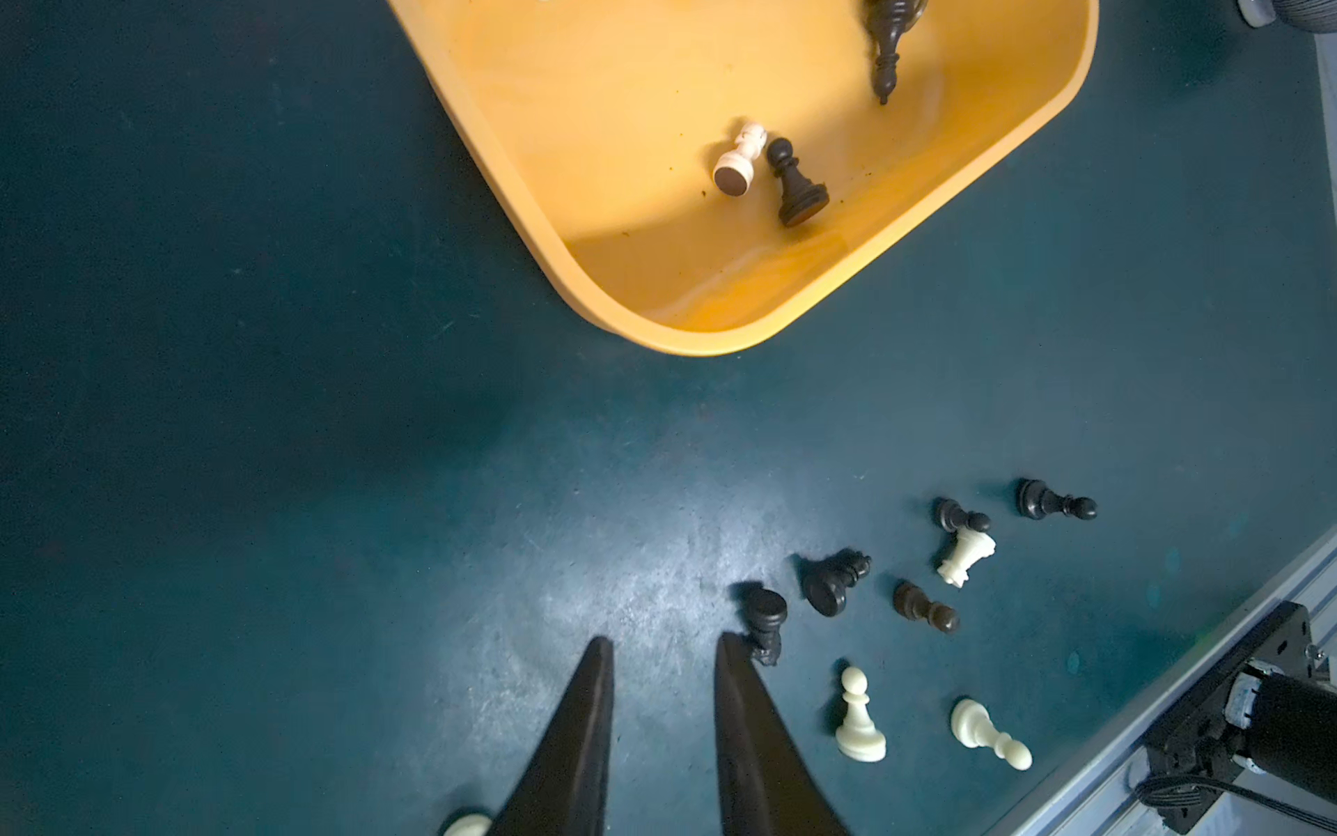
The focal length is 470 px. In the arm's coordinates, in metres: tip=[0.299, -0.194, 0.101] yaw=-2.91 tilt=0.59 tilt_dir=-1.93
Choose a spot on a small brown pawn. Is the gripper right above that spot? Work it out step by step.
Small brown pawn: at (912, 602)
Going straight down, the gripper lands at: (580, 551)
Offset right in the picture ≈ 0.159 m
Offset up in the picture ≈ -0.036 m
Picture right, in the arm's axes = (cos(yaw), sin(yaw)) = (cos(-2.91), sin(-2.91)) = (-0.973, -0.230)
Picture up, in the arm's axes = (-sin(yaw), cos(yaw)) = (0.230, -0.973)
Move = offset right * picture right + offset up * picture up = 0.159 * (-0.973, -0.230) + (-0.036) * (0.230, -0.973) = (-0.163, -0.002) m
New position = tip + move = (0.299, -0.194) + (-0.163, -0.002) = (0.136, -0.196) m
Distance to move = sqrt((-0.163)^2 + (-0.002)^2) = 0.163 m
Lined up (within 0.02 m)? 0.163 >= 0.02, so no
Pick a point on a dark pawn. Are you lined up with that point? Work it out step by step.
Dark pawn: at (805, 198)
Going straight down, the gripper lands at: (580, 551)
Offset right in the picture ≈ 0.087 m
Offset up in the picture ≈ 0.130 m
Picture right, in the arm's axes = (cos(yaw), sin(yaw)) = (cos(-2.91), sin(-2.91)) = (-0.973, -0.230)
Picture up, in the arm's axes = (-sin(yaw), cos(yaw)) = (0.230, -0.973)
Move = offset right * picture right + offset up * picture up = 0.087 * (-0.973, -0.230) + 0.130 * (0.230, -0.973) = (-0.055, -0.146) m
New position = tip + move = (0.299, -0.194) + (-0.055, -0.146) = (0.244, -0.340) m
Distance to move = sqrt((-0.055)^2 + (-0.146)^2) = 0.156 m
Lined up (within 0.02 m)? 0.156 >= 0.02, so no
